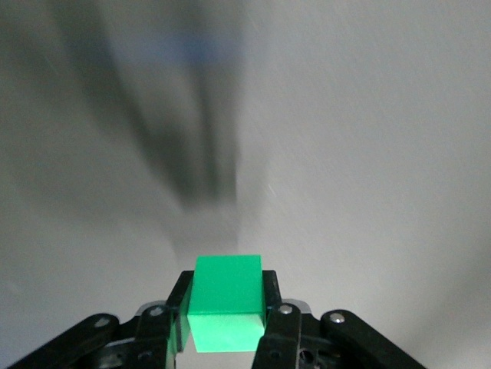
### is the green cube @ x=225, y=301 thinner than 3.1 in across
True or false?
True

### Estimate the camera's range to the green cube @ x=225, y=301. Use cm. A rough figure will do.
It's roughly 13 cm from the lens.

